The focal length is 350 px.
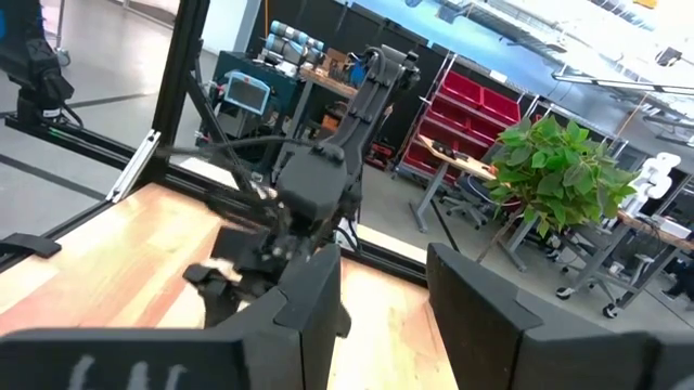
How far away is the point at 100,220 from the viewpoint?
540mm

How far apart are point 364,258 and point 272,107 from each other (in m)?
2.148

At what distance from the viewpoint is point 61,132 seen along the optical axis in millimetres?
683

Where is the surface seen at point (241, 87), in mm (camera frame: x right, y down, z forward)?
(-756, -781, 2480)

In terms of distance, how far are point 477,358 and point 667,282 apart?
6.331m

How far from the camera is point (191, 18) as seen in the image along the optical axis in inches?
22.71

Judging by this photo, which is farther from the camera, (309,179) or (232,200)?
(232,200)

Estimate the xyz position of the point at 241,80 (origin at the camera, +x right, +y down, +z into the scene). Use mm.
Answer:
(-751, -821, 2462)

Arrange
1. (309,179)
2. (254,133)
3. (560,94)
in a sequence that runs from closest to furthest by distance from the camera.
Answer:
(309,179), (254,133), (560,94)

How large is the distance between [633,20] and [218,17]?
485.1 cm

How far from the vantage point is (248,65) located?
2.508m

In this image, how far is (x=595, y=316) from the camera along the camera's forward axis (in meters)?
3.138

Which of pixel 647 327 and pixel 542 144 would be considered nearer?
pixel 542 144

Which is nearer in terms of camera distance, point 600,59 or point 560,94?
point 600,59

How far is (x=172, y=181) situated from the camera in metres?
0.697

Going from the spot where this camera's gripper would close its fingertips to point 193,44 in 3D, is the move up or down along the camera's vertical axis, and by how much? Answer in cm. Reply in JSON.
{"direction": "up", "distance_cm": 28.0}

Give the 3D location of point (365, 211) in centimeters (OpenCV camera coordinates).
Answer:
(16.1, 12.9, 321.6)

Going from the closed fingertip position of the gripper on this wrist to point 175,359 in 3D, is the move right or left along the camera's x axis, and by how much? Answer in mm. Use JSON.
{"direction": "left", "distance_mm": 28}

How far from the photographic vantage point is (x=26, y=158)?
1.939m

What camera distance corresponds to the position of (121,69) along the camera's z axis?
3849mm

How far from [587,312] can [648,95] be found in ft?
10.586

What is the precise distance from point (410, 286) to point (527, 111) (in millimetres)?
4436

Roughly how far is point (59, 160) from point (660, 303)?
5.941 meters

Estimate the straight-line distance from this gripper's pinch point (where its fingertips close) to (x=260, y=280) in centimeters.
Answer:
24.8

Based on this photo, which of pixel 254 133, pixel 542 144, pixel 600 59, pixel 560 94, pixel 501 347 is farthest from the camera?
pixel 560 94

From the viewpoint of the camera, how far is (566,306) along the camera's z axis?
10.170 ft

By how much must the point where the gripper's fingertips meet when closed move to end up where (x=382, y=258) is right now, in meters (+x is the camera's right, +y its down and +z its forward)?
(0.064, 0.114, 0.662)
